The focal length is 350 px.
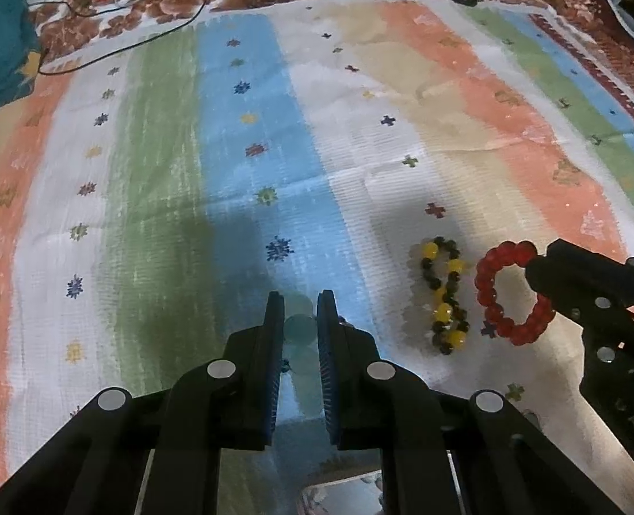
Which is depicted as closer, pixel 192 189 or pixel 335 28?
pixel 192 189

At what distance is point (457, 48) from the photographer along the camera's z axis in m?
0.450

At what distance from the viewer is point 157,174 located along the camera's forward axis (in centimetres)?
32.5

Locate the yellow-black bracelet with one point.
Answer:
(446, 298)

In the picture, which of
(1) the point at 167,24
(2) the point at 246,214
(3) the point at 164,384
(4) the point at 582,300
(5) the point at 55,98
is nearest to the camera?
(4) the point at 582,300

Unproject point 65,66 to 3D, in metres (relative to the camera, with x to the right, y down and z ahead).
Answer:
(-0.445, -0.325, 0.438)

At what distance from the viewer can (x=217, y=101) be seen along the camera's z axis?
1.239 feet

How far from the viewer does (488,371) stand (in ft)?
0.787

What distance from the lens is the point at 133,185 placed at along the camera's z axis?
317 mm

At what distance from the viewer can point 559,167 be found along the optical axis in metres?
0.336

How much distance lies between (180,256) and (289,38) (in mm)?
369

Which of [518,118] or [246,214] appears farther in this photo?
[518,118]

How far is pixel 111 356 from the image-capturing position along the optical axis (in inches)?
9.31

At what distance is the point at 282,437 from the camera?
0.220 m

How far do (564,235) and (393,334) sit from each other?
0.698 ft

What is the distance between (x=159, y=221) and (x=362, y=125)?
0.228 metres

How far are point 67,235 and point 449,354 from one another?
14.05 inches

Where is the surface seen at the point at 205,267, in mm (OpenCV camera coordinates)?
(-91, 9, 281)
